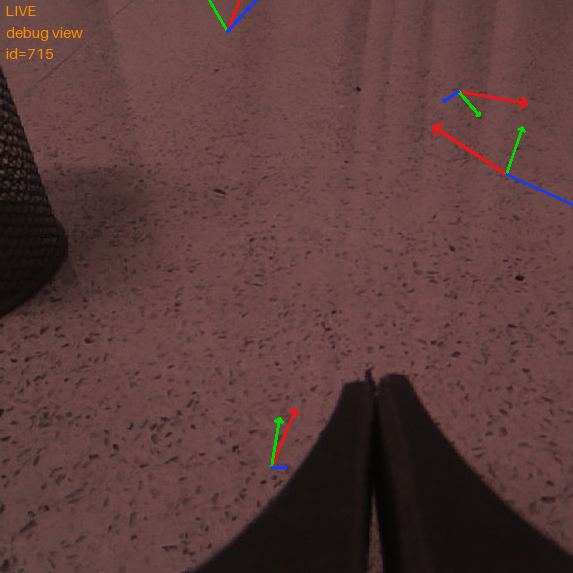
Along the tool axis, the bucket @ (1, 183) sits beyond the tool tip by 8.8 centimeters.
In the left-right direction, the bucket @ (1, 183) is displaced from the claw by 11.3 centimeters to the left.
